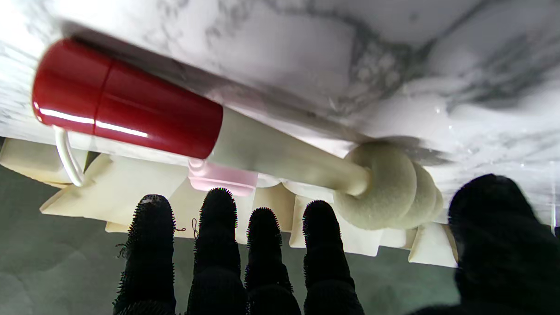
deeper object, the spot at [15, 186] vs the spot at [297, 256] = spot at [297, 256]
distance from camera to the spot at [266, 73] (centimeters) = 10.0
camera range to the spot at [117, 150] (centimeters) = 40.7
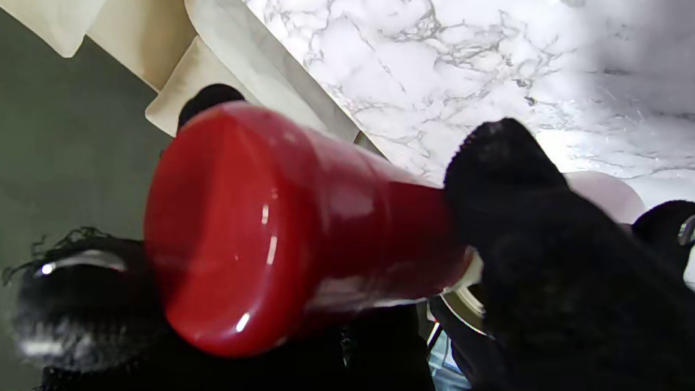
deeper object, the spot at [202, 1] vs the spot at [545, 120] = spot at [202, 1]
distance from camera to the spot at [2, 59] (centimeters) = 41.4
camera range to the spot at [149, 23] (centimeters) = 53.9
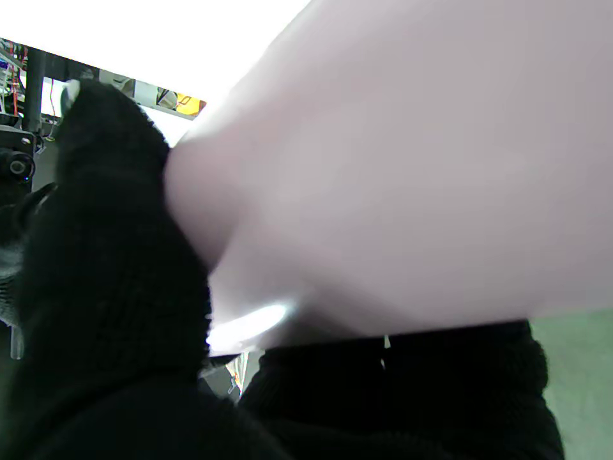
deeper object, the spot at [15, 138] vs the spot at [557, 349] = spot at [557, 349]
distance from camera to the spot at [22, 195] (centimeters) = 22.2
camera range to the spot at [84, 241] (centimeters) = 6.2
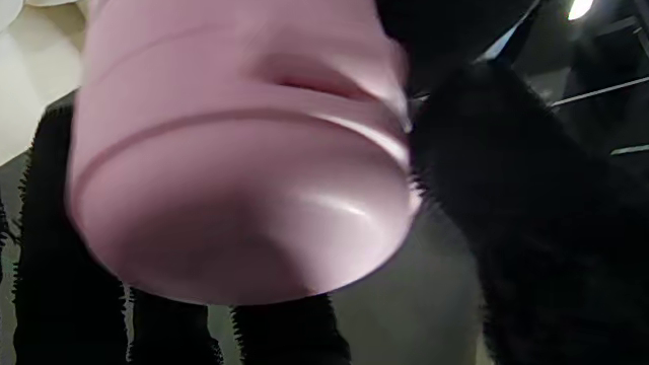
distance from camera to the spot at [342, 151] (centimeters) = 8.6
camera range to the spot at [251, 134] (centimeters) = 8.0
